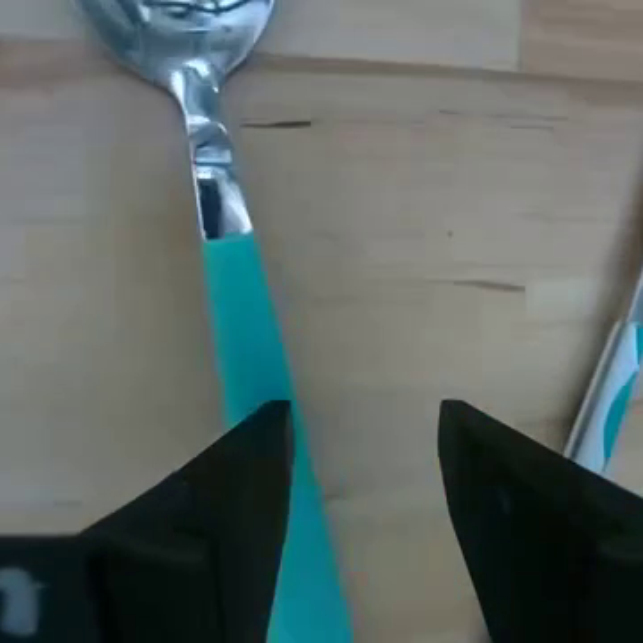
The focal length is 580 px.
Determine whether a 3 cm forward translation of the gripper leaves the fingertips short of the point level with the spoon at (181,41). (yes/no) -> no
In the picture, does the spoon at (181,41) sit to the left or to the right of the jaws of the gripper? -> left
